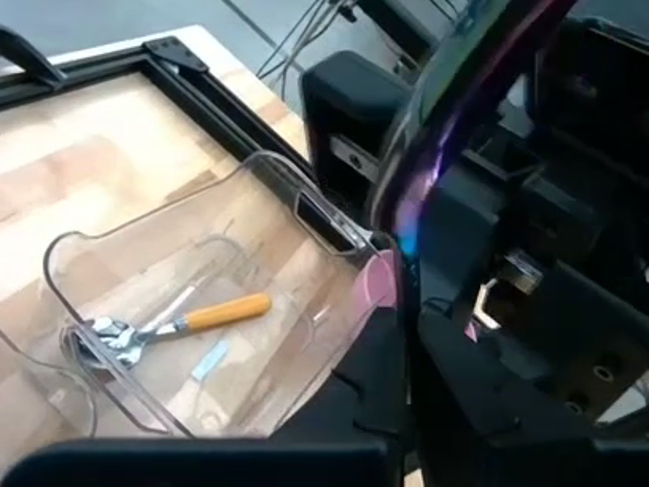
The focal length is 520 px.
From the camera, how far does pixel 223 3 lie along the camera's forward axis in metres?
2.743

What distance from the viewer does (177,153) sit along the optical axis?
0.554 metres

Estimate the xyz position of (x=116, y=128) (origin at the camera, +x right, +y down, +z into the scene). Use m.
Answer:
(-0.206, -0.115, 0.525)

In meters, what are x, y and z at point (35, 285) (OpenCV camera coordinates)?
(-0.206, 0.030, 0.381)

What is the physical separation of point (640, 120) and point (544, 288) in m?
0.043

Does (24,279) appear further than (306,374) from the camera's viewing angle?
No

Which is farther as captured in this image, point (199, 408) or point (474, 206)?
point (199, 408)

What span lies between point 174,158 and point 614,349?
499 mm

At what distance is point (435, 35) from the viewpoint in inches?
36.54

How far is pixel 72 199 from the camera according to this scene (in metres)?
0.443

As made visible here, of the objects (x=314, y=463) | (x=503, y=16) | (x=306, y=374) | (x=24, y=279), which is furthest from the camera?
(x=306, y=374)

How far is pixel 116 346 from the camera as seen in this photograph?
0.389 metres

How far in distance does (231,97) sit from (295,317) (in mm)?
298

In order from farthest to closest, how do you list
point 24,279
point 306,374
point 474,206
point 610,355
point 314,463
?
point 306,374 → point 24,279 → point 474,206 → point 610,355 → point 314,463

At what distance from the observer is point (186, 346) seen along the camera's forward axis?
423mm

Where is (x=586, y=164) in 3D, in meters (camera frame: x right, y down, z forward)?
(0.072, -0.022, 0.136)

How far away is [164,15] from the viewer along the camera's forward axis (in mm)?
2328

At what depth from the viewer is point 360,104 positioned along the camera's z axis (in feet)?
0.518

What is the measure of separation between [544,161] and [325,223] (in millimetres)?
475

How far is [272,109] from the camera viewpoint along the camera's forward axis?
0.713m

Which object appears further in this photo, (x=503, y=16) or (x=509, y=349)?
(x=509, y=349)

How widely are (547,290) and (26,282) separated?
0.371 meters

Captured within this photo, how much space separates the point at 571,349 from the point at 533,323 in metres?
0.010
